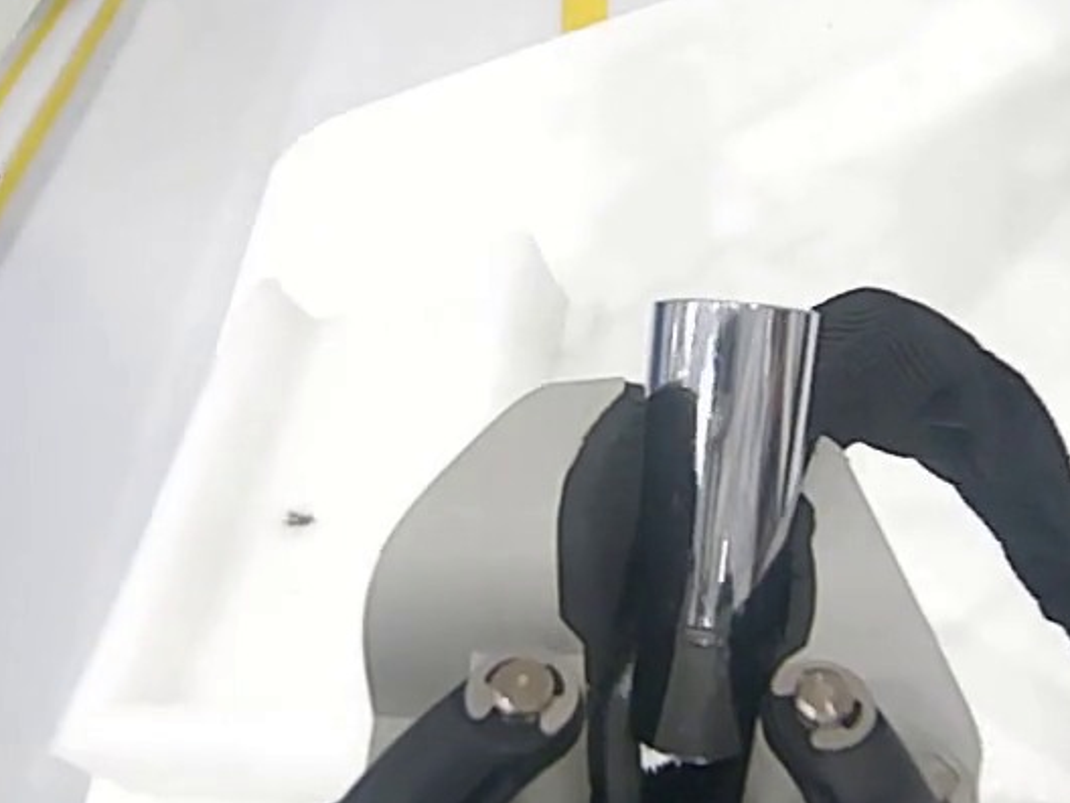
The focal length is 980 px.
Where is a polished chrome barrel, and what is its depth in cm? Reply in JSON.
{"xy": [728, 382], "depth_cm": 10.2}
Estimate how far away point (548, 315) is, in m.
0.46
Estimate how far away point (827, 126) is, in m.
0.49
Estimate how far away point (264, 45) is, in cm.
240.9
